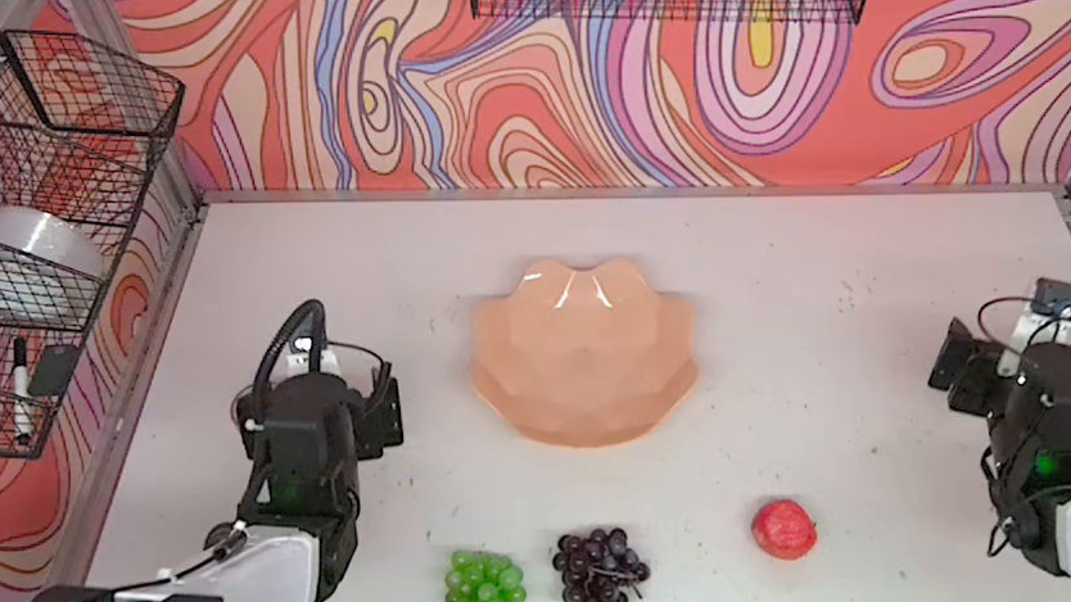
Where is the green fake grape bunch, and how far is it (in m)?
(483, 589), 0.849 m
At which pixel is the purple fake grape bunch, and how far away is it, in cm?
(599, 573), 86.2 cm
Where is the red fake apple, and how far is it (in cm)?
(785, 530), 88.8 cm
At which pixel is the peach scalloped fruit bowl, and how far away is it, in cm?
(574, 356), 106.1 cm
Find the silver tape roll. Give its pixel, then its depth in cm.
(26, 243), 74.9 cm
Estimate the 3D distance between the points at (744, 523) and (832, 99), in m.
0.56
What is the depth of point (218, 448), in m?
0.99
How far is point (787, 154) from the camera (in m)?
1.24
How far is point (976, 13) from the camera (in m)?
1.09
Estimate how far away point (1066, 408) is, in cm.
69.6
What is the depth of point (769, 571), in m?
0.91
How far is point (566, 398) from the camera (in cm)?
104.6
